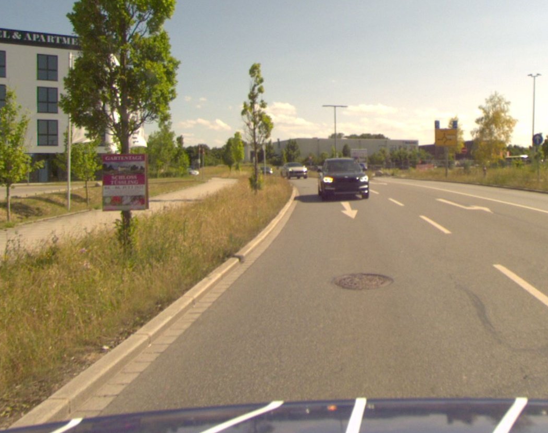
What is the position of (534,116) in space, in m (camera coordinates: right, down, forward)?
(26.65, -9.97, 43.25)

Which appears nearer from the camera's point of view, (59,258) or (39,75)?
(59,258)

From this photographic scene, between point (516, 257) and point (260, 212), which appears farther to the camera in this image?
point (260, 212)

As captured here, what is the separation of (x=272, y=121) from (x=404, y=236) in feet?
37.8

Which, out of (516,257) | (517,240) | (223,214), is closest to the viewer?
(516,257)

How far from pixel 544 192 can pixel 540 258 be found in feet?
48.3

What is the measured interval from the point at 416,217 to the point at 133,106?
27.3ft

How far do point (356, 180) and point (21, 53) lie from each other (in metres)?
43.1

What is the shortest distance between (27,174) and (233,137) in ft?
180

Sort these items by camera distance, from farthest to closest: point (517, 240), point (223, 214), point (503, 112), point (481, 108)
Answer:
point (481, 108)
point (503, 112)
point (223, 214)
point (517, 240)

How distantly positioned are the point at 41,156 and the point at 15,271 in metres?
47.6

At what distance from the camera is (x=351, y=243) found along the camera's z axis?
9348 mm

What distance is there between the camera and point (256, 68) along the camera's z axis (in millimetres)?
19757

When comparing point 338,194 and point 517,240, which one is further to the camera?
point 338,194

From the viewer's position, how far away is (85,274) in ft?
22.2

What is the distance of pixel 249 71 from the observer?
779 inches

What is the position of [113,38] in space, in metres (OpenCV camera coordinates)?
(-2.25, -2.64, 7.30)

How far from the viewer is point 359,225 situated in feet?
39.1

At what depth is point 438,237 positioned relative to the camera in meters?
9.44

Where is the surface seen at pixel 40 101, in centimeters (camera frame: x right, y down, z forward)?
(-2160, -1136, 4979)

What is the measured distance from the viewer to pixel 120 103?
7503 millimetres

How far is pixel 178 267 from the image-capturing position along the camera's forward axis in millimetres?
7393

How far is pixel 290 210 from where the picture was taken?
16.3 m
